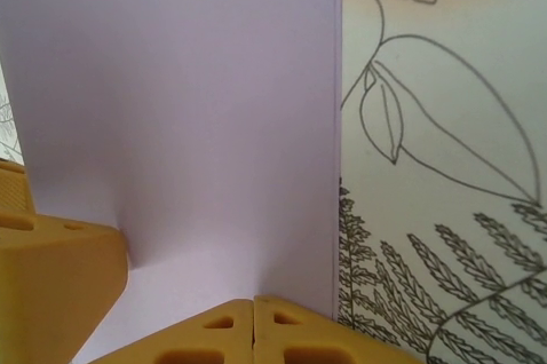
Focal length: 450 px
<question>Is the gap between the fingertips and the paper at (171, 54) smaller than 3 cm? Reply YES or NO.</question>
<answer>NO</answer>
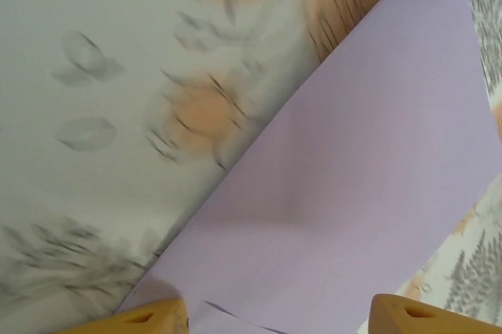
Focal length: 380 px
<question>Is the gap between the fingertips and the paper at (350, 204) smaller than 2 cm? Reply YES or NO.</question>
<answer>NO</answer>
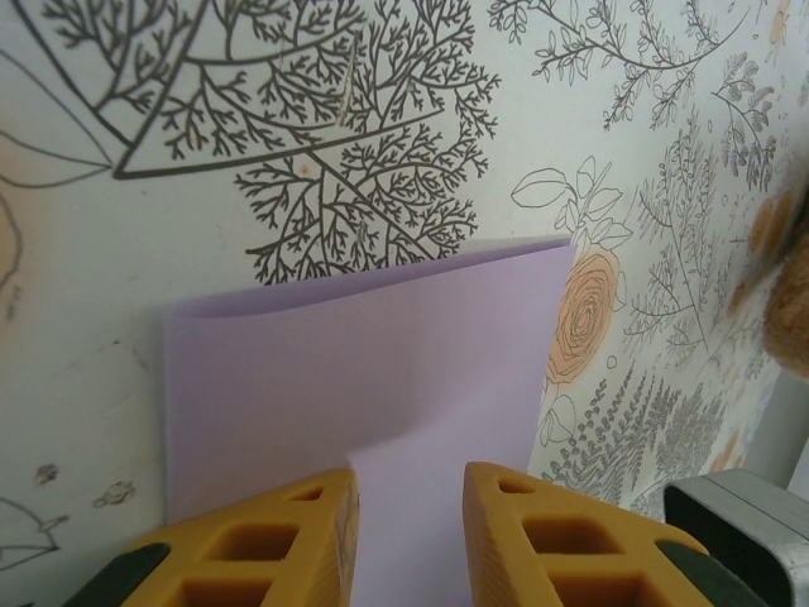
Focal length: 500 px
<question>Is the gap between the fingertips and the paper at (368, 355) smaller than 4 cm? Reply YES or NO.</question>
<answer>YES</answer>
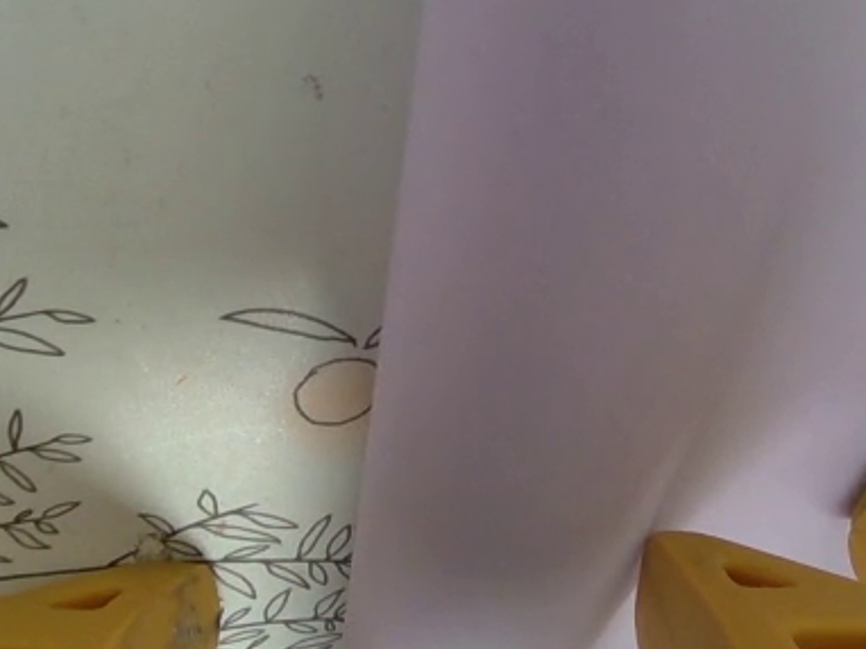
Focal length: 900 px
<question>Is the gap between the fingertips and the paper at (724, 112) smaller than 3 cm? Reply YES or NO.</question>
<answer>NO</answer>
